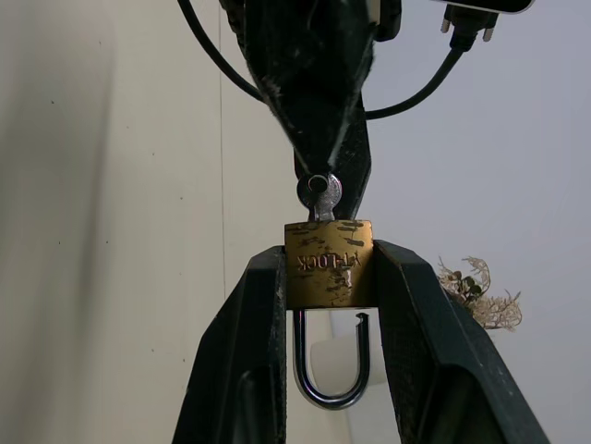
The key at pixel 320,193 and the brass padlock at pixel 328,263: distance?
About 2.3 cm
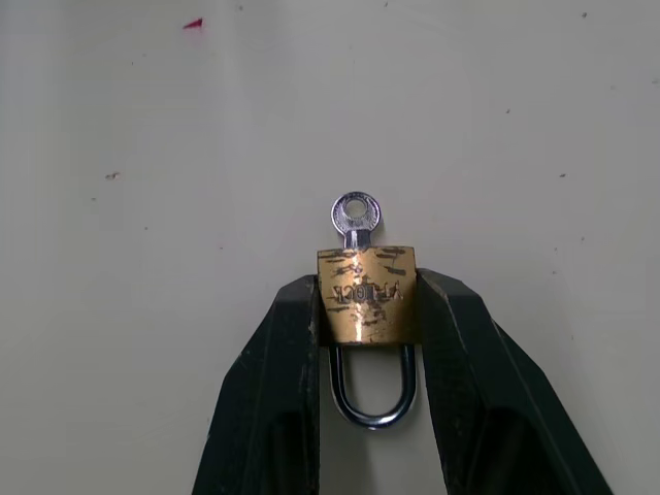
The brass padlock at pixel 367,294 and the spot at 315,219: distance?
About 2.8 cm
